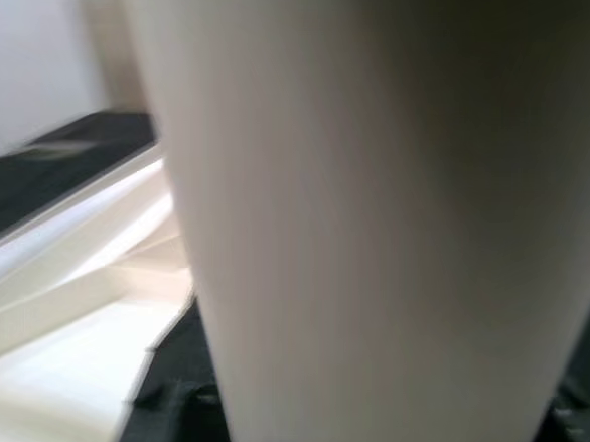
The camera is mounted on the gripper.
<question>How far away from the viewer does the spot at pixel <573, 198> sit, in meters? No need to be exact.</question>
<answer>0.04</answer>
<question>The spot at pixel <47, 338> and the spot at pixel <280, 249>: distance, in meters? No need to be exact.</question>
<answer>0.32</answer>
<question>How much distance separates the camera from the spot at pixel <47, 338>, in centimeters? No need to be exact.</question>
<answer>30</answer>
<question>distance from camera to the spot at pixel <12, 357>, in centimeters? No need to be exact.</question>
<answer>29</answer>
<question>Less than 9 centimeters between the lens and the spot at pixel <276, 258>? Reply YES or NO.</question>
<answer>YES</answer>
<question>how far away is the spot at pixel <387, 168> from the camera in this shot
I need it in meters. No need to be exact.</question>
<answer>0.04</answer>
